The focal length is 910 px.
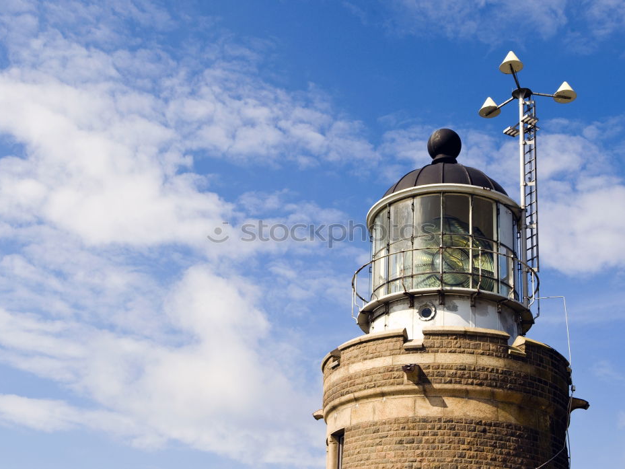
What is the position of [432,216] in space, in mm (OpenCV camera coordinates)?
(2198, -331, 16574)

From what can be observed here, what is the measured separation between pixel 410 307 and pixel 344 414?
2220 mm

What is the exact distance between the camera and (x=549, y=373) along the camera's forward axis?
15.6m

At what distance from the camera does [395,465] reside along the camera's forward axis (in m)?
14.7

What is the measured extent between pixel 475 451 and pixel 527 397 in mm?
1342

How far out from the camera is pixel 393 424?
1500 cm

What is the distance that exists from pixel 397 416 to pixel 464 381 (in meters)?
1.26

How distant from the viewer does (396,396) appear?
15206 mm

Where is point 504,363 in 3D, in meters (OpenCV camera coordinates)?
(3.19, 2.14, 15.11)

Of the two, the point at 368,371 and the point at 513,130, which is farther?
the point at 513,130

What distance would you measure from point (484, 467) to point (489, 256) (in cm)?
394

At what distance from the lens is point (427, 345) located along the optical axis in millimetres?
15217

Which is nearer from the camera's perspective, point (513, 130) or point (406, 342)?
point (406, 342)

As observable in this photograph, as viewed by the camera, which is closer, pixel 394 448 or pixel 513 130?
pixel 394 448

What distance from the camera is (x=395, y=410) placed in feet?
49.6

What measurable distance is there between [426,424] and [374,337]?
5.96 ft

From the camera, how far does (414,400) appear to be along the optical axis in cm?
1502

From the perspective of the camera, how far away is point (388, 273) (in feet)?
54.9

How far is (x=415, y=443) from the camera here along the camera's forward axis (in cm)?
1468

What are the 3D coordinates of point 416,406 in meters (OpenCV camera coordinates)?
(1.72, 2.83, 14.98)

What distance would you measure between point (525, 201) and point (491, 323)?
3113mm
